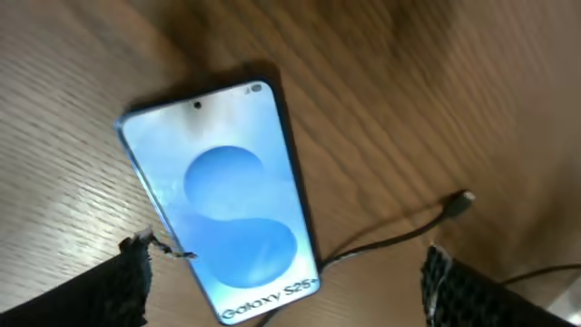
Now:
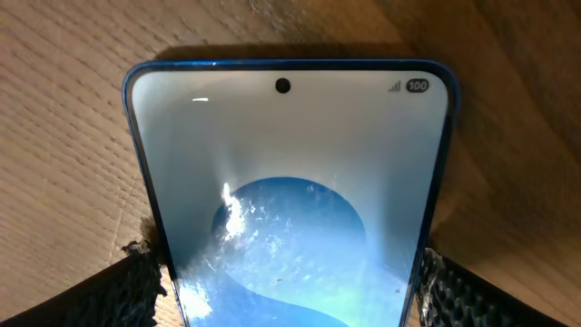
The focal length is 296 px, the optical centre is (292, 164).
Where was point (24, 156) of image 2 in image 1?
out of view
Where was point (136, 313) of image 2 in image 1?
on the gripper
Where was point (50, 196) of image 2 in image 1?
out of view
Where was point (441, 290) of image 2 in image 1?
on the gripper
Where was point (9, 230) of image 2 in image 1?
out of view
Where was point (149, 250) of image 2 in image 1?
on the gripper
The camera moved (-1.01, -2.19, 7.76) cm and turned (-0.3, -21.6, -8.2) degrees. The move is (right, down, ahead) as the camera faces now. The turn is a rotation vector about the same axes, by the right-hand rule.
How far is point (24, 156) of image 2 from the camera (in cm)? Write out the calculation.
Same point in image 1: out of view, so can't triangulate
Estimated depth ~ 8.8 cm
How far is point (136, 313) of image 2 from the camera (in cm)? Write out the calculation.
Same point in image 1: it moves with the camera, so can't triangulate
Estimated depth ~ 8.3 cm
